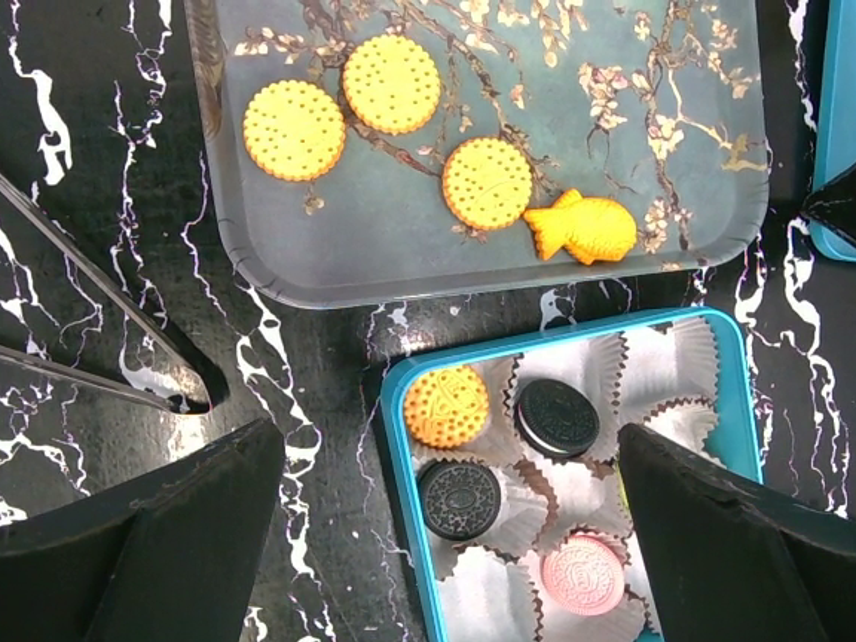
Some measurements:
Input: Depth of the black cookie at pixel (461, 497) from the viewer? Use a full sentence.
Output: Along the camera's viewing axis, the black cookie at pixel (461, 497) is 12.1 inches out.
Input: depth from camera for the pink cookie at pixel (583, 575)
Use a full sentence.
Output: The scene depth at the pink cookie at pixel (583, 575) is 12.6 inches.
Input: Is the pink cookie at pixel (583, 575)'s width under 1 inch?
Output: no
